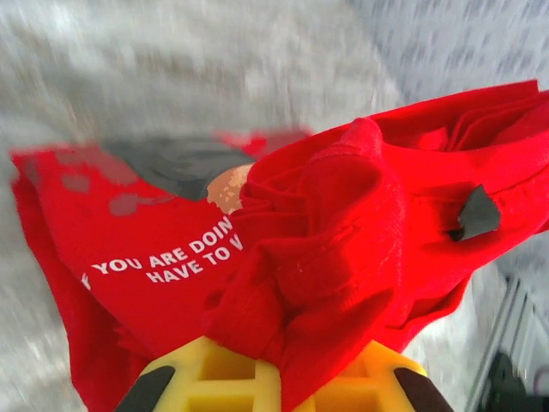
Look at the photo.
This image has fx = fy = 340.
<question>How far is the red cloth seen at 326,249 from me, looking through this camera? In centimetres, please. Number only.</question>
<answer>6.2</answer>
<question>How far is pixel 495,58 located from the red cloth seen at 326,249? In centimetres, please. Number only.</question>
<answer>68.3</answer>
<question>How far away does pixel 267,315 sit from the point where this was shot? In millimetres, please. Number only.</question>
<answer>69</answer>
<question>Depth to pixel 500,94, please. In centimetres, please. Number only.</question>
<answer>14.1</answer>
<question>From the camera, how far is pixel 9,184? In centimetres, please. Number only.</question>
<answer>20.9</answer>
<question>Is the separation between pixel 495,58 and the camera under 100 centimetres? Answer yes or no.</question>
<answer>yes</answer>
